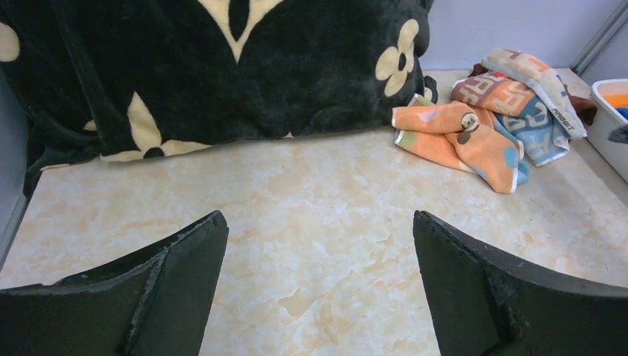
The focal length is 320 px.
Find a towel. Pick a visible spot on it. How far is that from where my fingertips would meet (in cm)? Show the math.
Where the fingertips would meet: at (319, 219), depth ≈ 14.9 cm
Towel: at (509, 62), depth ≈ 60.5 cm
Ahead = object depth - fingertip depth = 60.5 - 14.9 = 45.6 cm
Right of the fingertips ≈ 36.3 cm
Down from the fingertips ≈ -24.0 cm
Distance = sqrt(ahead^2 + right^2 + down^2) = sqrt(45.6^2 + 36.3^2 + (-24.0)^2) = 63.0 cm
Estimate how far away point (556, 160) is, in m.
0.58
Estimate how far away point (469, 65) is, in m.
0.77
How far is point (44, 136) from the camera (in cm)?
44.3
